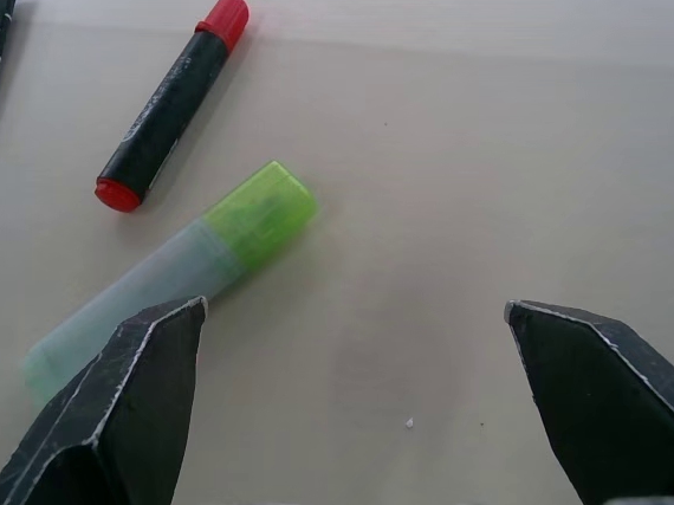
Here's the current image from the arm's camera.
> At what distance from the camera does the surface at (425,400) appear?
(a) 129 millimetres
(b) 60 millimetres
a
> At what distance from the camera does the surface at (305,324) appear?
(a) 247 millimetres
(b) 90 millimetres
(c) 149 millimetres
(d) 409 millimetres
c
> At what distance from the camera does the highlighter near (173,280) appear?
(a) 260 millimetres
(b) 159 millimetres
b
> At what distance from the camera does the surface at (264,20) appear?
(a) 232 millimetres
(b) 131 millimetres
a
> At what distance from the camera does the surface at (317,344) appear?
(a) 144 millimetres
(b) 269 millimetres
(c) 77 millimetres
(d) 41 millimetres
a
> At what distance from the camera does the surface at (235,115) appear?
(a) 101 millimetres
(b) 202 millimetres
b
